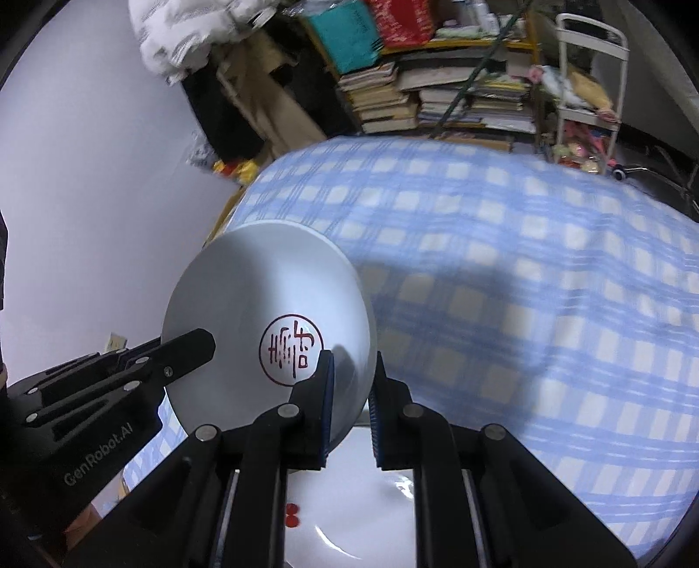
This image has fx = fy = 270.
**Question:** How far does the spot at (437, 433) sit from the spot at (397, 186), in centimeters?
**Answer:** Somewhere around 30.1 cm.

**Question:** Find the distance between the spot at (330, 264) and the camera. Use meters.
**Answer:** Roughly 0.120 m from the viewpoint.

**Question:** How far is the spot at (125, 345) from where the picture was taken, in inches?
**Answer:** It's about 34.2 in away.

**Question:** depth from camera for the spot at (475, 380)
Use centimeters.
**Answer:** Looks like 19.5 cm.

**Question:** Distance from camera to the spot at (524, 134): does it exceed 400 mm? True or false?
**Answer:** True.

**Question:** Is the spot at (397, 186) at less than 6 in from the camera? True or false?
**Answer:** False.

